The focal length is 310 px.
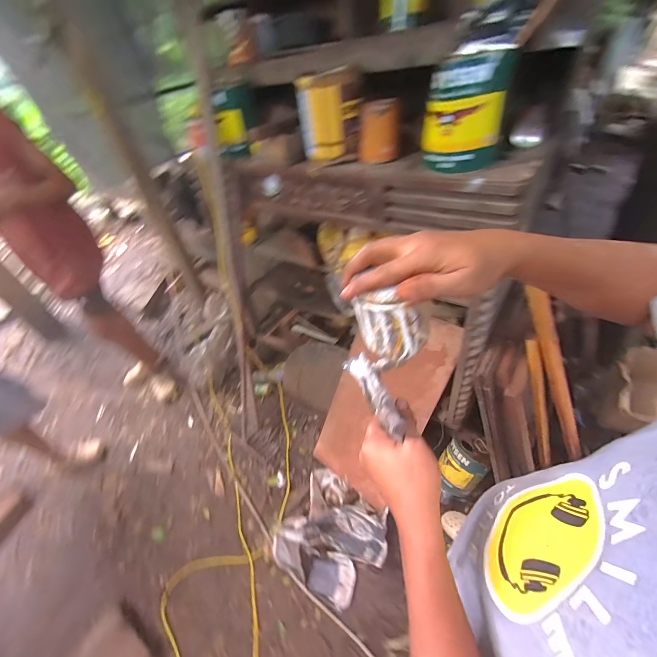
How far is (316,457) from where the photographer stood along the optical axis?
142.8 centimetres

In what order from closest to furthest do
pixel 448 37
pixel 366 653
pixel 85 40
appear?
pixel 448 37
pixel 366 653
pixel 85 40

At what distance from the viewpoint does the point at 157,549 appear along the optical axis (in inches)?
48.83

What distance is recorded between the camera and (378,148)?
0.814 m

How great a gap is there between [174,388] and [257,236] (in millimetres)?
1026

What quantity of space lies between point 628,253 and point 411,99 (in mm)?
683

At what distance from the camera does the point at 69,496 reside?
1.409 m

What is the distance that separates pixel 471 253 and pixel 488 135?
0.558 metres

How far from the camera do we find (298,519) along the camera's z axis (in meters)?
1.176

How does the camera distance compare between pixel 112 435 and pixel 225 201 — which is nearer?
pixel 225 201

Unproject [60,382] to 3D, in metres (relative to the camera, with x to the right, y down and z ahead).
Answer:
(-1.571, 0.316, 1.807)

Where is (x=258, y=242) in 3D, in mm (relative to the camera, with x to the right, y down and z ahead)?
(-317, -387, 1392)

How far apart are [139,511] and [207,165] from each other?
1433 millimetres

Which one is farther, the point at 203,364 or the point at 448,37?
the point at 203,364

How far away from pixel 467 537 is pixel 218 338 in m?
1.620

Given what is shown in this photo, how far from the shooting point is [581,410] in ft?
4.585

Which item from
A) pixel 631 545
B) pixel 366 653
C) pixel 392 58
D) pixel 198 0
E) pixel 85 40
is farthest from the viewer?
pixel 85 40

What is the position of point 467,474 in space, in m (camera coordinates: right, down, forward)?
(0.505, 0.528, 1.115)

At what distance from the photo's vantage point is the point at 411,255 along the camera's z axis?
281 mm

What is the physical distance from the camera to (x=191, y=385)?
1.743 meters

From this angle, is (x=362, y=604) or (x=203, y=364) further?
(x=203, y=364)

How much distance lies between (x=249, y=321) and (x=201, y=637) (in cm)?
126.8

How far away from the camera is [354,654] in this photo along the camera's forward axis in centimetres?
98.9
